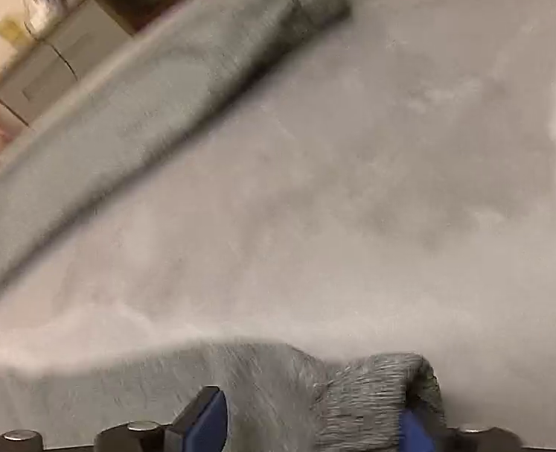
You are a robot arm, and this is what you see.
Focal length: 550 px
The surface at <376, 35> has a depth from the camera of 0.327 meters.
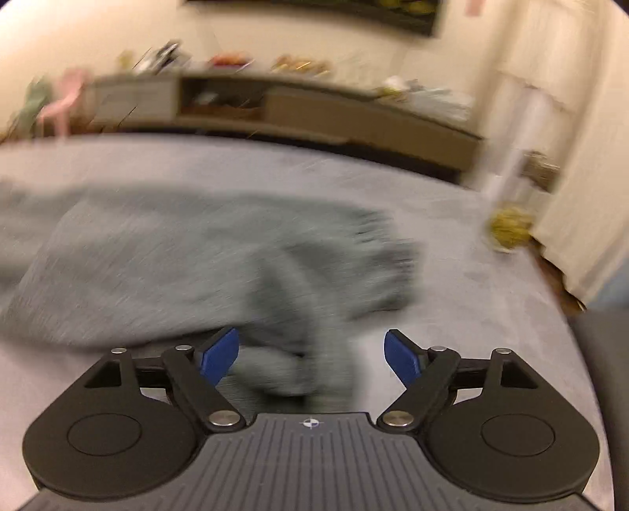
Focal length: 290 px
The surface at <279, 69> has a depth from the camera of 1.372 meters.
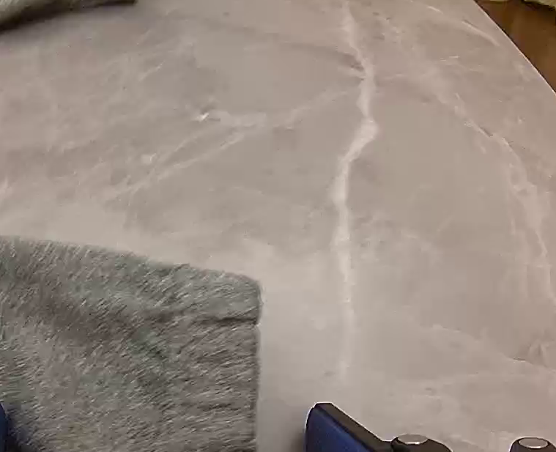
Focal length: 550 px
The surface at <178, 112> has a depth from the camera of 0.240 meters.
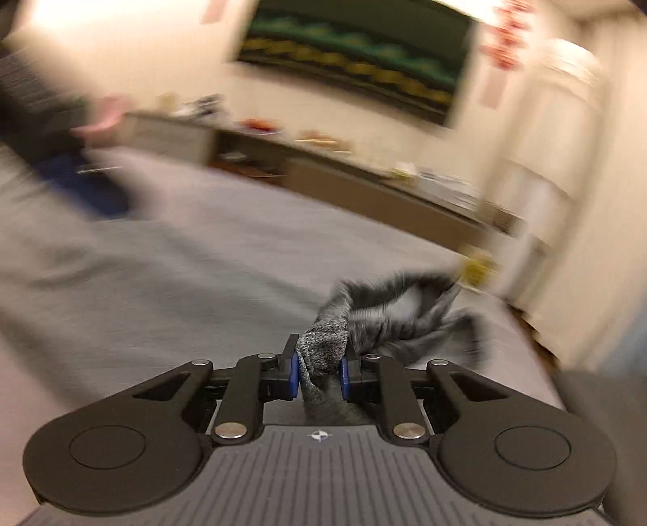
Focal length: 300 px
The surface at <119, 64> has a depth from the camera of 1.537 meters.
